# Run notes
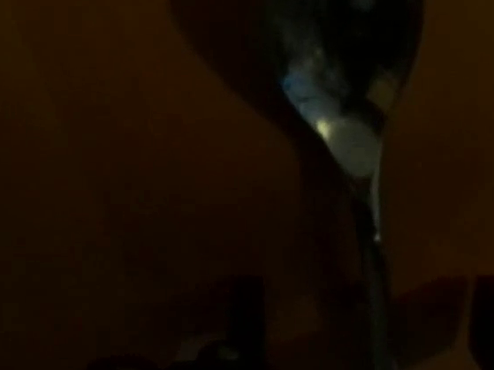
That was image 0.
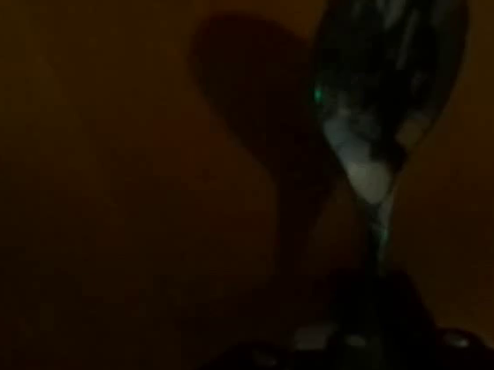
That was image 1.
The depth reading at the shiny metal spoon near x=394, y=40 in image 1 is 5.0in.
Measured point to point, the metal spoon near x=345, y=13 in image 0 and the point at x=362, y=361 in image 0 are 3.7in apart.
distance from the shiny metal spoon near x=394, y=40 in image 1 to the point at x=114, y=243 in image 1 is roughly 3.4in
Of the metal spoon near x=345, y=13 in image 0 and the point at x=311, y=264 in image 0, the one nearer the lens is the metal spoon near x=345, y=13 in image 0.
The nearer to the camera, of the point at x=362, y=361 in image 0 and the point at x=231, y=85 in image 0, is the point at x=231, y=85 in image 0.
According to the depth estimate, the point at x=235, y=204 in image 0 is 6.1in from the camera.
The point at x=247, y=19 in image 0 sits 5.6in from the camera.
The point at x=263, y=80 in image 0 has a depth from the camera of 5.7in.
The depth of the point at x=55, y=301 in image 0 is 6.2in.
